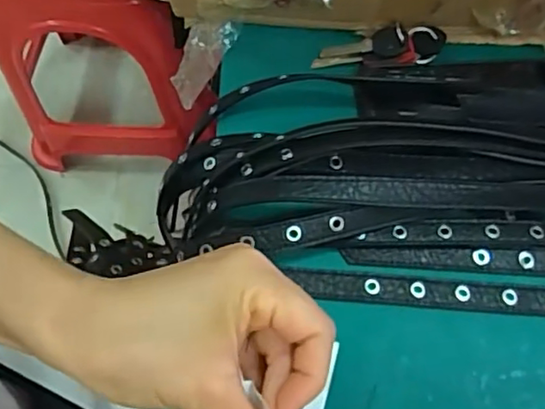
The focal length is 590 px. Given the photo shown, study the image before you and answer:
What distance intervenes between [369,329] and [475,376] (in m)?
0.07

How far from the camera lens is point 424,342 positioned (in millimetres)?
372

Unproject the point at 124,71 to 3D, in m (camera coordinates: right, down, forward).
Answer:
(-0.323, -0.295, 1.315)

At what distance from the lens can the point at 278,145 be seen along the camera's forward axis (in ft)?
1.32

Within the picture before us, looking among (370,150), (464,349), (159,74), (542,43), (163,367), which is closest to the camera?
(163,367)

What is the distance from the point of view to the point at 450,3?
43.8cm

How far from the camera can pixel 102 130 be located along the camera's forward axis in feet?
3.60

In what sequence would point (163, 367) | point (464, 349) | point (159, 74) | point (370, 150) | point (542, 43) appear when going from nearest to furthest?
point (163, 367) → point (464, 349) → point (370, 150) → point (542, 43) → point (159, 74)

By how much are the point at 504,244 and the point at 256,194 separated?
16.9 cm

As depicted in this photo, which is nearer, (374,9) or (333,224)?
(333,224)

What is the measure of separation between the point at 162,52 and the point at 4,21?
0.23 metres

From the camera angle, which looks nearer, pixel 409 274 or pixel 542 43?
pixel 409 274

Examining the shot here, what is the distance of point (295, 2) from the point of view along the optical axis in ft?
1.49

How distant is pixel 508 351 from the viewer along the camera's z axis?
365 millimetres

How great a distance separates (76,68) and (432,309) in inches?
46.57

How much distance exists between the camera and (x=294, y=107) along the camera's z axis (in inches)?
17.73

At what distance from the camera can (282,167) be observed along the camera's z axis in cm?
39.4

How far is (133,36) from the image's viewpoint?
89.2 centimetres

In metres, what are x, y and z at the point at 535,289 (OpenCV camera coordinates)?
(0.171, 0.055, 0.379)

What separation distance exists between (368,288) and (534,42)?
9.99 inches

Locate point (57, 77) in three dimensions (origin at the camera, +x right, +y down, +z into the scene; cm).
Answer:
(-48.8, -29.3, 137.9)

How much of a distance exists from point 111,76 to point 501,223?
1.11 m
